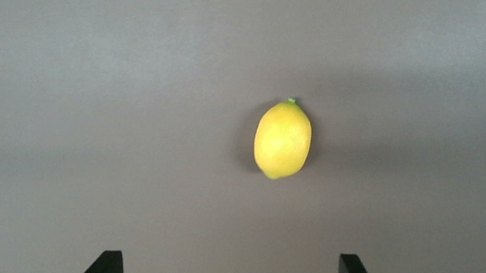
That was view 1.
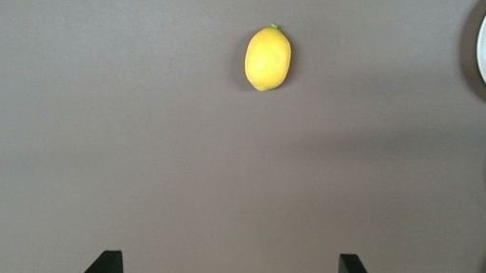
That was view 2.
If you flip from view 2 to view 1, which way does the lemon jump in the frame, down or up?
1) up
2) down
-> 2) down
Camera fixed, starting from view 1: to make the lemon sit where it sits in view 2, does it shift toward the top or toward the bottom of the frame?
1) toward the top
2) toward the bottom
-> 1) toward the top
